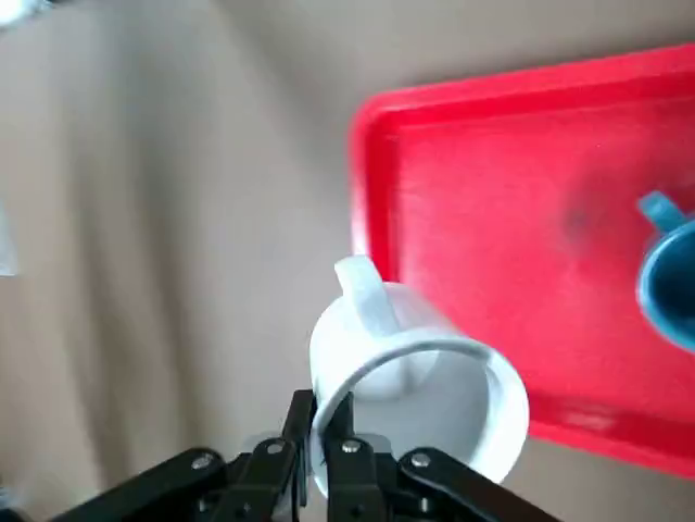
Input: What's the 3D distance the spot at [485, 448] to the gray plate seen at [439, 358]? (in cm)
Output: I don't see any gray plate in this image.
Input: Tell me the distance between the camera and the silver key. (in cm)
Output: There isn't a silver key in this view.
